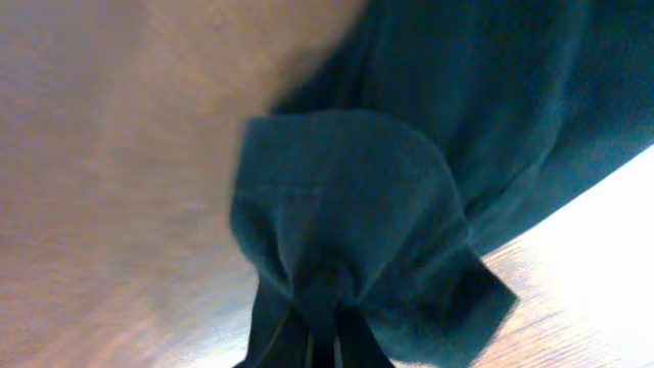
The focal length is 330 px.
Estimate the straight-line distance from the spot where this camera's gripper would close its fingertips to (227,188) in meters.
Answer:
0.069

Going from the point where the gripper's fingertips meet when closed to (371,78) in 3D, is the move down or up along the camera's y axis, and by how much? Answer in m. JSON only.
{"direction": "up", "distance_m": 0.071}

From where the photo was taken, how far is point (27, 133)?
5.88 inches

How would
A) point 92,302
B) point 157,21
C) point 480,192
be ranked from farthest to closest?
1. point 92,302
2. point 157,21
3. point 480,192

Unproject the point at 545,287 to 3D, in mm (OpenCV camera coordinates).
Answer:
(85, 40, 128)

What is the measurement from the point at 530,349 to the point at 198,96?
6.68 inches

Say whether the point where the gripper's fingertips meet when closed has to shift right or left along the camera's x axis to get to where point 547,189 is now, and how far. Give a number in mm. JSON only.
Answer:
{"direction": "right", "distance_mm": 79}

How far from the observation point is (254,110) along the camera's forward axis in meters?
0.134

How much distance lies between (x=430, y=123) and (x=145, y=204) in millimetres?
124

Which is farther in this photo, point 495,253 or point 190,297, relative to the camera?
point 190,297

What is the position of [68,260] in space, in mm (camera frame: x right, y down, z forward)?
(-122, 36, 155)

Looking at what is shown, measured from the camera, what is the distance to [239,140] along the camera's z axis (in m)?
0.137

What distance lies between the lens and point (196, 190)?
14.2 cm

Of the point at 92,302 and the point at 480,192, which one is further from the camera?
the point at 92,302

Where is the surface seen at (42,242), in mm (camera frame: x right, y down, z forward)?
(-135, 27, 155)

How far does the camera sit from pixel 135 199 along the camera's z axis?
0.480ft

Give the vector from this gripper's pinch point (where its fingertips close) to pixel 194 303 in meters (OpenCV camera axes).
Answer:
(-0.059, 0.020, 0.054)

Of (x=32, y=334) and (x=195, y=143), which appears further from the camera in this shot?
(x=32, y=334)

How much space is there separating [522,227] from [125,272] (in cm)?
17.1

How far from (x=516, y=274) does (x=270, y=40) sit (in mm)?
133

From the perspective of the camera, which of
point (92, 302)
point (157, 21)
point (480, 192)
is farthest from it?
point (92, 302)

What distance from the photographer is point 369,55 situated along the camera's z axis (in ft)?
0.384

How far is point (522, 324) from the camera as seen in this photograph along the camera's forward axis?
131 mm

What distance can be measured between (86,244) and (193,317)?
6.1 centimetres

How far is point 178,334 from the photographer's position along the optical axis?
0.152m

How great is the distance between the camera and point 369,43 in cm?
11.7

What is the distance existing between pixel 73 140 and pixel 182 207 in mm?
59
